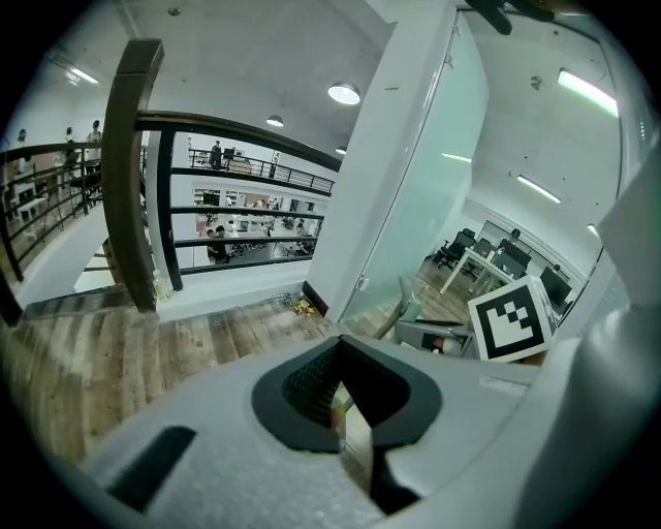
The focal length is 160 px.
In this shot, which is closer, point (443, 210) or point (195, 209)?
point (195, 209)

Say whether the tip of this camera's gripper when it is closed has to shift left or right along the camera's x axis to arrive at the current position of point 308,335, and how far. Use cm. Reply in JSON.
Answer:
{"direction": "left", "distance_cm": 17.4}

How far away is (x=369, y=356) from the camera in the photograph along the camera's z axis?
7.8 cm

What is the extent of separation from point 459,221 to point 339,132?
4.71 metres

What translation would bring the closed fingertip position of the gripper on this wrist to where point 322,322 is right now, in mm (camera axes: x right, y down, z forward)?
(-94, 364, 913)

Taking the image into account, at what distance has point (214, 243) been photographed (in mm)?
734

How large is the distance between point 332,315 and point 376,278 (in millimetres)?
394

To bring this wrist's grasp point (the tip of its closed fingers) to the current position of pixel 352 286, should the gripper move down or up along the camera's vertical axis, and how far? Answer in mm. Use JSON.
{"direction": "down", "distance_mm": 94}

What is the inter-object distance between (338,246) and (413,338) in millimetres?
758

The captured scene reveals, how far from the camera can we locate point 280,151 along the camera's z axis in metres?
0.69

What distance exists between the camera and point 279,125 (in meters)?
3.37

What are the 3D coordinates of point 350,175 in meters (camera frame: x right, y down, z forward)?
(0.083, -0.476, 0.789)

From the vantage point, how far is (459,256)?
10.419ft

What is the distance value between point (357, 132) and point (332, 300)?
1.02 metres

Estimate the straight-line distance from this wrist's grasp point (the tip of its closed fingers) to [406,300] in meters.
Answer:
0.17

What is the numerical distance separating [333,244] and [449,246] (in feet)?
12.86

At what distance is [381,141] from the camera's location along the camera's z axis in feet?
2.06

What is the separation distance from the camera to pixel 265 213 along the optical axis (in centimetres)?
86.9

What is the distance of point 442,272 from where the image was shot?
10.242 feet

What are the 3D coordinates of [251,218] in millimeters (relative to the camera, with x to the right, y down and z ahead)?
(-2995, -1552, 5081)

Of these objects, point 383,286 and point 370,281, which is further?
point 383,286

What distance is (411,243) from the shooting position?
3.407ft

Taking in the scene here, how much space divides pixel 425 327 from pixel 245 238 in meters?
0.97

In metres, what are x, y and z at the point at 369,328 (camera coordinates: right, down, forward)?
(0.256, 0.501, 1.114)

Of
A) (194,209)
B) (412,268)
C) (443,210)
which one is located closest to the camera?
(194,209)

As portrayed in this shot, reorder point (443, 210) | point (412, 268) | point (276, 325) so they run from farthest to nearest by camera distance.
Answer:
point (412, 268) > point (443, 210) > point (276, 325)

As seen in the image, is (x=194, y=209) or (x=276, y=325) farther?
(x=276, y=325)
